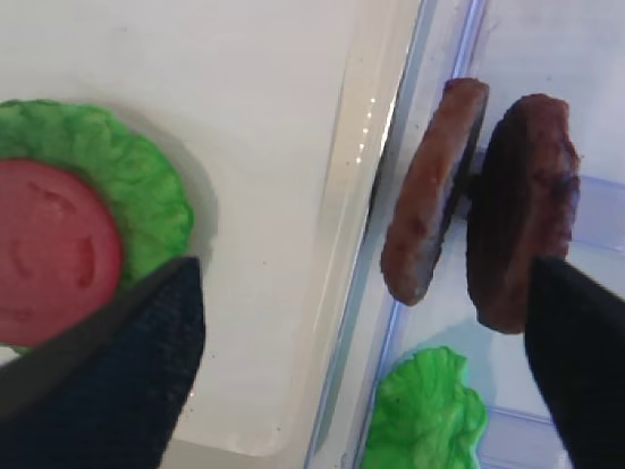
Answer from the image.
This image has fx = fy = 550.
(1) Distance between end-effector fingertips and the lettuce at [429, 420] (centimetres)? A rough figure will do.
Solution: It measures 16 cm.
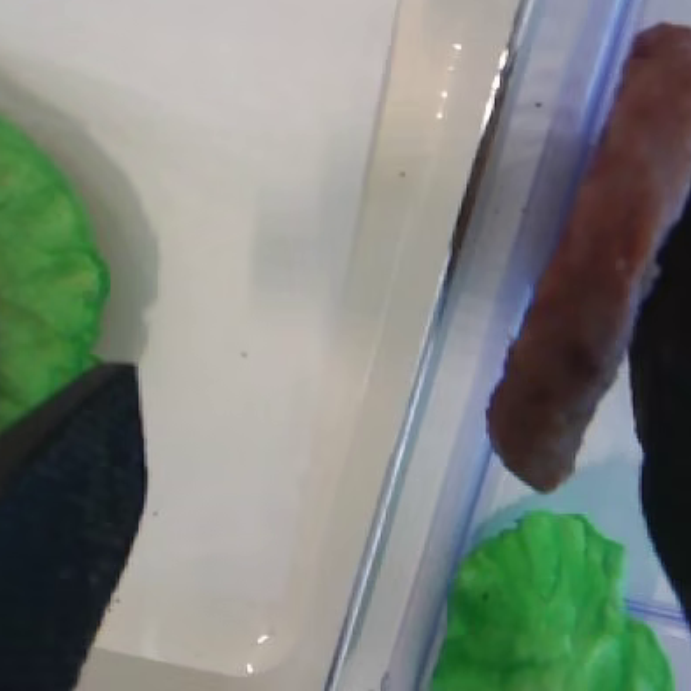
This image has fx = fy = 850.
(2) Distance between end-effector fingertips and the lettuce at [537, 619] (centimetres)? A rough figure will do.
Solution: It measures 13 cm.
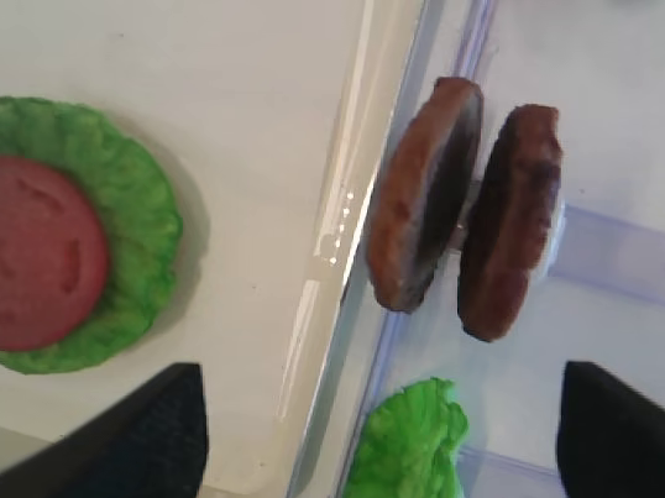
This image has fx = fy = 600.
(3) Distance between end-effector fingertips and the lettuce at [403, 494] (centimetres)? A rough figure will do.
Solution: It measures 17 cm.
